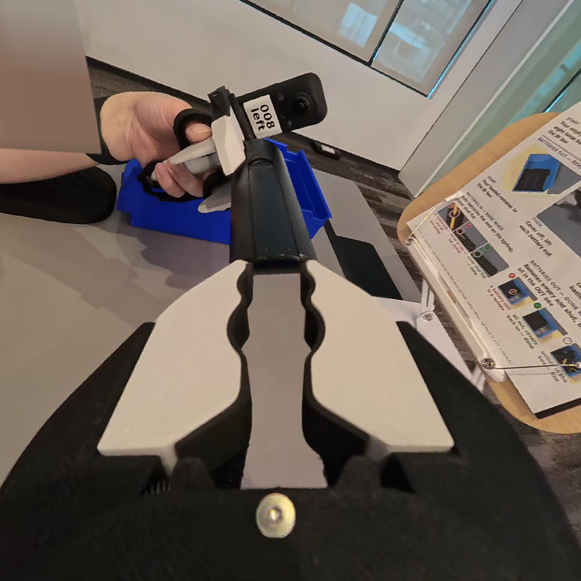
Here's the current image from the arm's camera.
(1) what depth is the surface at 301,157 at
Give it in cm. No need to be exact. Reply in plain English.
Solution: The camera sees the surface at 301,157 at a depth of 62 cm.
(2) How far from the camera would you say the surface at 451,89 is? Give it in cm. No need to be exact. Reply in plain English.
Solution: Seen from the camera, the surface at 451,89 lies at a depth of 308 cm.
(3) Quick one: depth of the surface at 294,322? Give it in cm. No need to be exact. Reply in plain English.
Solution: From the lens, the surface at 294,322 is about 47 cm away.
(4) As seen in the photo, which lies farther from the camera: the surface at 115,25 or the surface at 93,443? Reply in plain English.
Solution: Between the surface at 115,25 and the surface at 93,443, the greater distance from the camera belongs to the surface at 115,25.
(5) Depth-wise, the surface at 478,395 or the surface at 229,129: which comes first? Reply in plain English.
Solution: From the camera's viewpoint, the closer of the surface at 478,395 and the surface at 229,129 is the surface at 478,395.
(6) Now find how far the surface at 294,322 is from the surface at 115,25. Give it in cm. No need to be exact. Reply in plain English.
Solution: Straight-line distance, the surface at 115,25 to the surface at 294,322: 278 cm.
